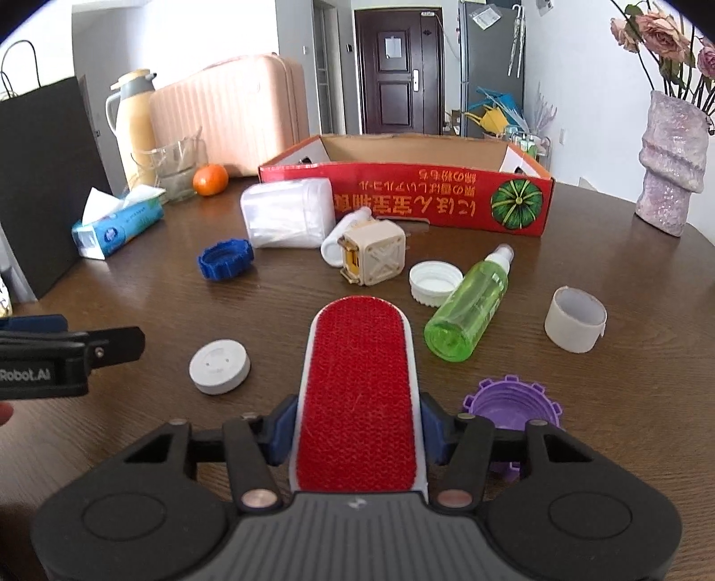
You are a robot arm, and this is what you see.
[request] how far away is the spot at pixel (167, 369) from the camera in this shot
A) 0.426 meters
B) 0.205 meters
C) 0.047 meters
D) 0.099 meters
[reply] B)
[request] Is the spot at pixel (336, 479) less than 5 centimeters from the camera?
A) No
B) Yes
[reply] A)
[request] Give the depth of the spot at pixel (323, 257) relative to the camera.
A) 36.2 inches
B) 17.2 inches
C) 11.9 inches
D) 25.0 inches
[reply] C)
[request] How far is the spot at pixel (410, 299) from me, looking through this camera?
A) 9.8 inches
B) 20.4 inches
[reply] A)
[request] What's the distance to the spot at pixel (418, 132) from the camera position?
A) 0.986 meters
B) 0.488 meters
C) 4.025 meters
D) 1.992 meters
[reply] C)
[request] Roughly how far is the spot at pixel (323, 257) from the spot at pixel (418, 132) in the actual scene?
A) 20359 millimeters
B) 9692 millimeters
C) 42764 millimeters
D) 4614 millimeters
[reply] D)
